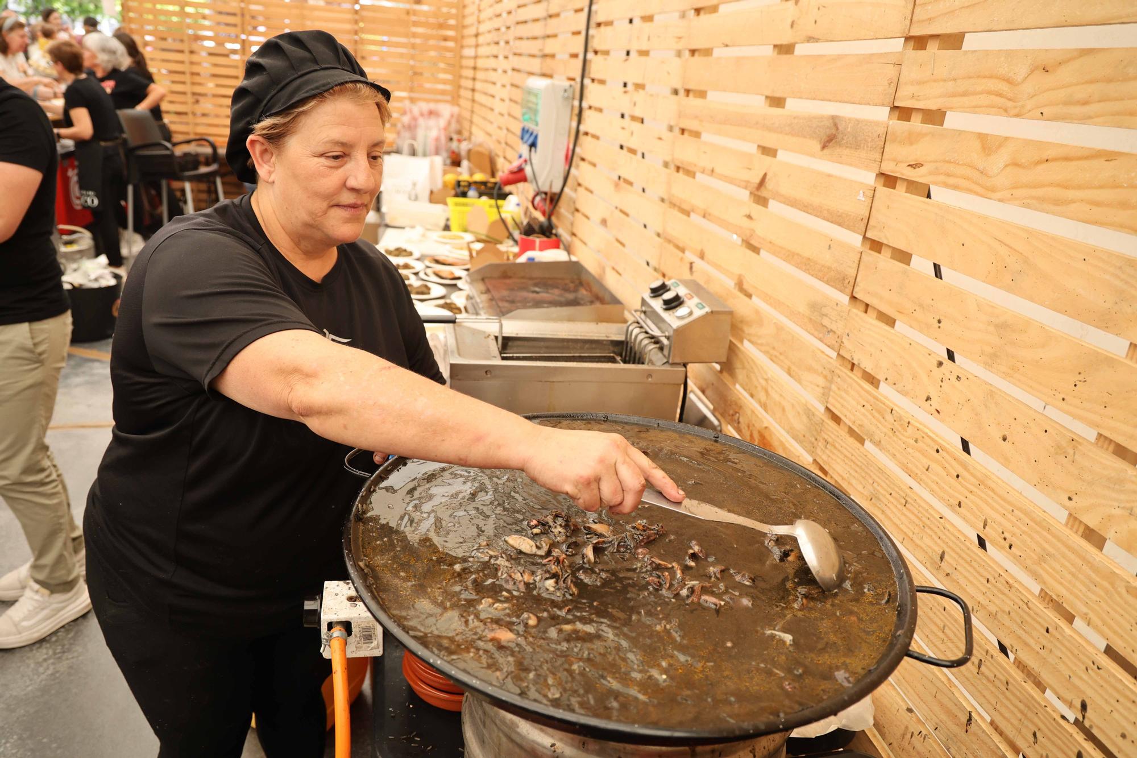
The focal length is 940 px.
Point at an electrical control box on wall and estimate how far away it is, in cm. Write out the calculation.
Pixel: (544, 131)
Edges: (544, 79), (544, 191)
Span in pixels = 191 - 79 = 112 px
Physical span ≈ 38.0 cm
Distance from the camera = focal length * physical span / span in pixels = 940 * 38.0 / 112 = 318.9 cm
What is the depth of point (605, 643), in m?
1.05
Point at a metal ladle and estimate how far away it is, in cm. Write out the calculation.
Pixel: (801, 530)
Edges: (644, 489), (842, 562)
Span in pixels = sqrt((842 - 644)^2 + (562 - 489)^2) = 211 px
Physical span ≈ 25.7 cm
Distance from the camera = focal length * physical span / span in pixels = 940 * 25.7 / 211 = 114.5 cm
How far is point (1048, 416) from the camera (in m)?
1.12
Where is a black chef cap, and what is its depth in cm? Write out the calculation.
Pixel: (286, 85)
Edges: (225, 148), (337, 42)
Span in pixels = sqrt((337 - 225)^2 + (148 - 42)^2) = 154 px
Physical span ≈ 21.4 cm
Distance from the camera = focal length * physical span / span in pixels = 940 * 21.4 / 154 = 130.6 cm
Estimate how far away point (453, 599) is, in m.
1.10
